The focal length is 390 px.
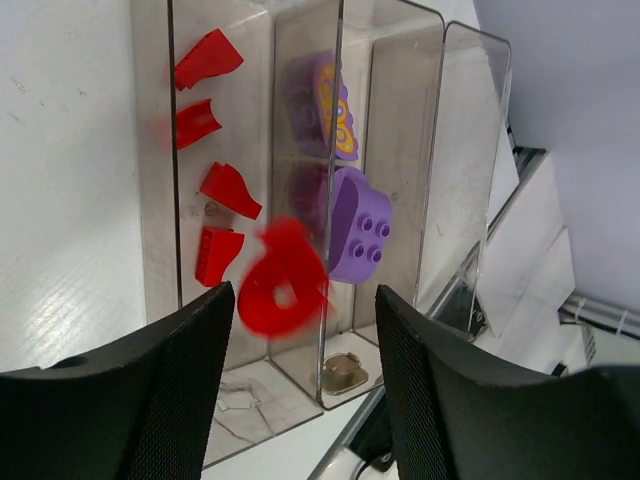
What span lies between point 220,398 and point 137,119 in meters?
0.157

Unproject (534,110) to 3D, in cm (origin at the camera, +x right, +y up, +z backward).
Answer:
(23.5, 14.4, -42.1)

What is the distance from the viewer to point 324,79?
186 millimetres

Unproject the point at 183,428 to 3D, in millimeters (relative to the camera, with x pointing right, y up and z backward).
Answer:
(-33, -46, -96)

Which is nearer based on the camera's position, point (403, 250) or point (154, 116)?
point (154, 116)

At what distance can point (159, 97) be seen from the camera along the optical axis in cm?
19.3

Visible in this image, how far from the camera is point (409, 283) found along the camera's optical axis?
305mm

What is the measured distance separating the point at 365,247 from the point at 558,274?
46.2 centimetres

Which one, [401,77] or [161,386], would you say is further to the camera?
[401,77]

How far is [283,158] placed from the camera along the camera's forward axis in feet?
0.744

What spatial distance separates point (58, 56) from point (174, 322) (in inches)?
5.53

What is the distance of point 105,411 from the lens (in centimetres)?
6.2

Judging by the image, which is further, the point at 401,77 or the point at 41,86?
the point at 401,77

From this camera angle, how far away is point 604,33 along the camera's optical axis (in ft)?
1.061

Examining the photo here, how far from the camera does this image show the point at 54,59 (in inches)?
6.50

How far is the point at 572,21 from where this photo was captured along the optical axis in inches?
13.06

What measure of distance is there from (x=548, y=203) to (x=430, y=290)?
22.7cm

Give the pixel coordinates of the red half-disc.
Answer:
(283, 282)
